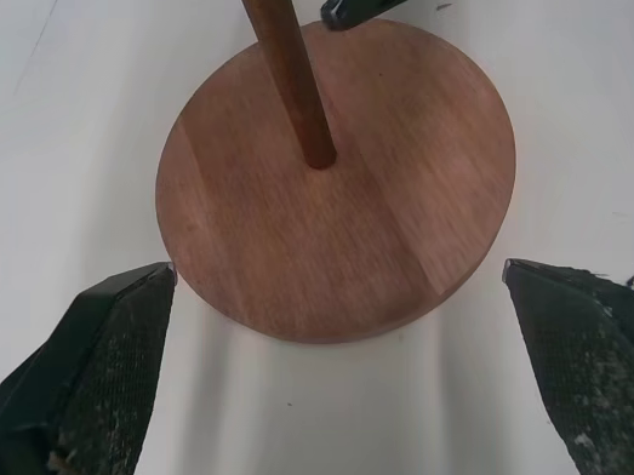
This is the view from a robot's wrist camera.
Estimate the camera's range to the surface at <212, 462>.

Somewhere near 16.3 centimeters.

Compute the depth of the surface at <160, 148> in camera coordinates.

Its depth is about 22.2 centimeters.

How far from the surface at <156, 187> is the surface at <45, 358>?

Best guess: 14.5 centimeters.

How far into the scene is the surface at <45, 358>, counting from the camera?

The camera is 6.4 centimeters from the surface at <45, 358>.

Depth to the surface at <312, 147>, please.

It's about 17.1 centimeters away.

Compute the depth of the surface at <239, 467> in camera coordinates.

It's about 16.1 centimeters away.

